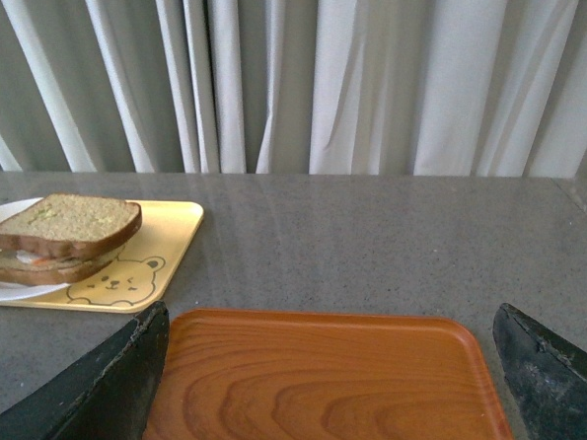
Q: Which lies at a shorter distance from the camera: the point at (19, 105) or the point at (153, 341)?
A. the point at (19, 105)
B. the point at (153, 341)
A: B
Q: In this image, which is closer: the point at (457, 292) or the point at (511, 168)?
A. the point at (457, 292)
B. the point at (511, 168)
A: A
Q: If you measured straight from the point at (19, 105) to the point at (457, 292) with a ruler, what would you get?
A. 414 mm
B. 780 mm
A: B
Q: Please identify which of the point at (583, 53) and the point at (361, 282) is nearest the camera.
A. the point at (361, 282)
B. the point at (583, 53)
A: A
